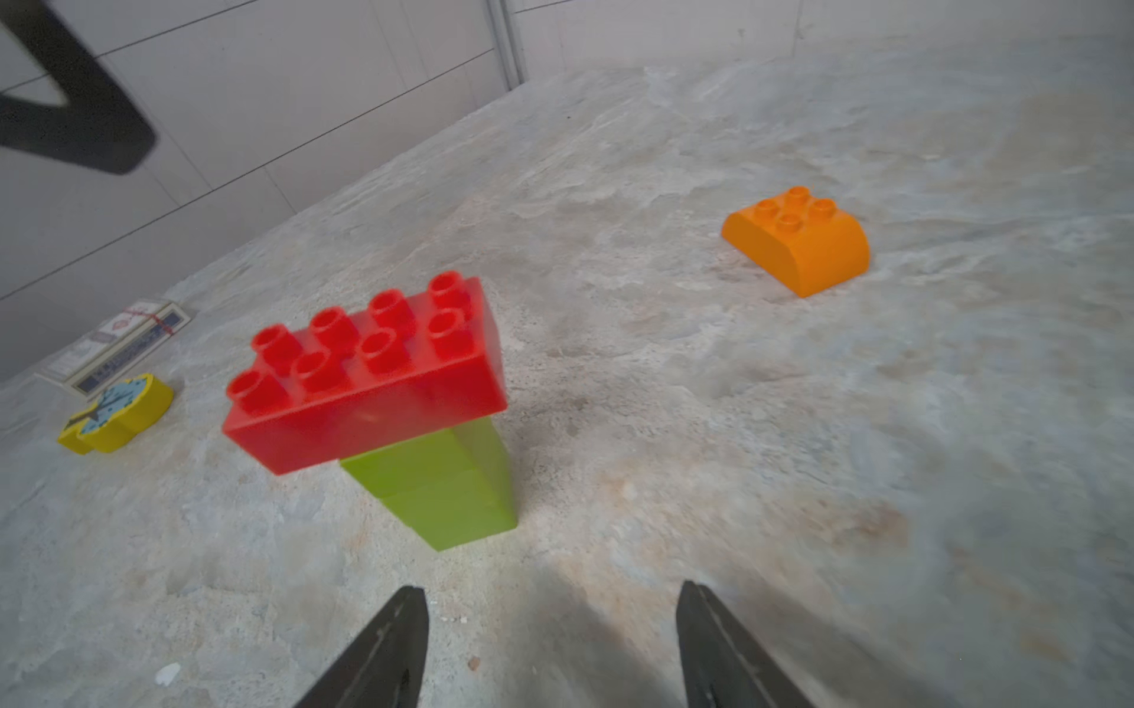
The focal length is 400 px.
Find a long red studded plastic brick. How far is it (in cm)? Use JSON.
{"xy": [368, 374], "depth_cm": 8.8}
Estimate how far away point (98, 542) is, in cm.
20.2
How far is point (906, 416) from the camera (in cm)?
13.3
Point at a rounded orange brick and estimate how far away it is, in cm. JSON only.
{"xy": [798, 246], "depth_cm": 17.3}
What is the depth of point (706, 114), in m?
0.337
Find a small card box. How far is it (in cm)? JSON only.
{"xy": [117, 340], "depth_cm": 32.2}
